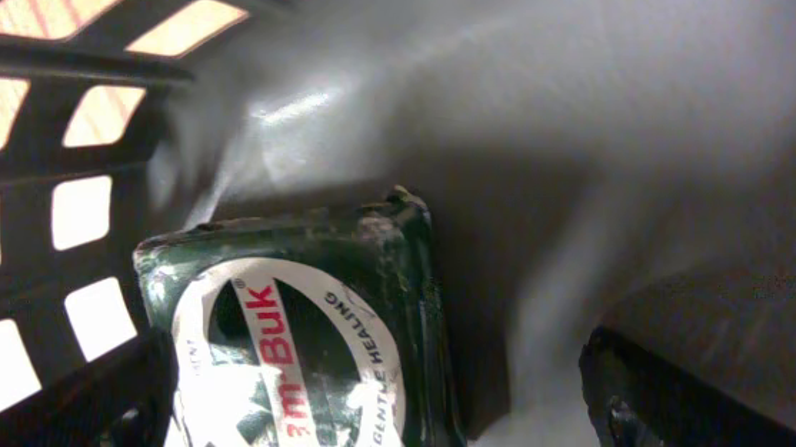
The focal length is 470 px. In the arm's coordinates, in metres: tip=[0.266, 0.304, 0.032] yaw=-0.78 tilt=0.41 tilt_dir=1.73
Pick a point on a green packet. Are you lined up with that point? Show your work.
Green packet: at (293, 297)
Spot straight below the gripper: (373, 354)
Offset right in the picture ≈ -0.016 m
Offset up in the picture ≈ 0.011 m
Picture right, in the arm's axes = (cos(yaw), sin(yaw)) = (cos(-0.78), sin(-0.78)) = (0.711, -0.703)
Picture up, in the arm's axes = (-sin(yaw), cos(yaw)) = (0.703, 0.711)
Move = offset right × picture right + offset up × picture up = -0.016 × (0.711, -0.703) + 0.011 × (0.703, 0.711) = (-0.004, 0.019) m
Target = tip + move = (0.266, 0.304) + (-0.004, 0.019) = (0.262, 0.323) m
Length of the move = √((-0.004)² + 0.019²) = 0.019 m
Lined up (within 0.02 m)? 0.019 < 0.02, so yes
